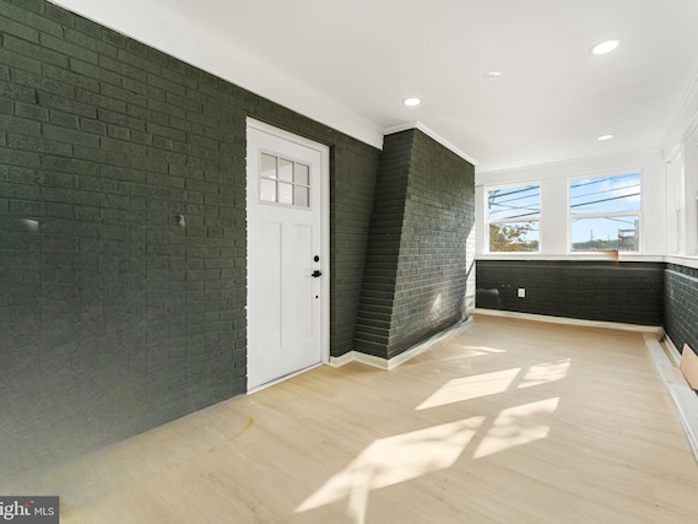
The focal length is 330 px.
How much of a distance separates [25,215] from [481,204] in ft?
19.9

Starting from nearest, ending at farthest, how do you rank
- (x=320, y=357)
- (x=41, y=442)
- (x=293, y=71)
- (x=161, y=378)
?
(x=41, y=442) → (x=161, y=378) → (x=293, y=71) → (x=320, y=357)

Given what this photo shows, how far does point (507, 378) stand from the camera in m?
3.02

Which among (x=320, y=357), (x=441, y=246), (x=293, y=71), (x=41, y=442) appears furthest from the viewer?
(x=441, y=246)

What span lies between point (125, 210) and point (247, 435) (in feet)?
5.28

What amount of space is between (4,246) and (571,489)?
3.07m

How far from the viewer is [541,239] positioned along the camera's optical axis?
5.46 m

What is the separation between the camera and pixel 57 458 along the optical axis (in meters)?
1.84

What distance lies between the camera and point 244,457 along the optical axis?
1.95 m

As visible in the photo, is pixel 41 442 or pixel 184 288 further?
pixel 184 288

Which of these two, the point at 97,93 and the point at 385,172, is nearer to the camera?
the point at 97,93

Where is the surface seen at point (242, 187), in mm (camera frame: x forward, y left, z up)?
(2669, 845, 601)

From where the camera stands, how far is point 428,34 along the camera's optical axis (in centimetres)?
226

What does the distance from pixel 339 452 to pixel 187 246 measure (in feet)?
5.58

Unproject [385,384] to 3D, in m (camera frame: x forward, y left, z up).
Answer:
(2.98, -0.35, -1.12)

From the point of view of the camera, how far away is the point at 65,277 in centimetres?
186

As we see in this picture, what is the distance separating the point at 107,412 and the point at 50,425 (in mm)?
246

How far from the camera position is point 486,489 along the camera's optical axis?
1.63 metres

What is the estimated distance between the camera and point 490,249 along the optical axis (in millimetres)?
6064

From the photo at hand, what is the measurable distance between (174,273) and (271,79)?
1779 millimetres

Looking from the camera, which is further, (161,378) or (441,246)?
(441,246)

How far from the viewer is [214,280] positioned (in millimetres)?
2508

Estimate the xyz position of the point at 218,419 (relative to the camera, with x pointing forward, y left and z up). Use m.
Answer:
(2.37, 0.91, -1.11)
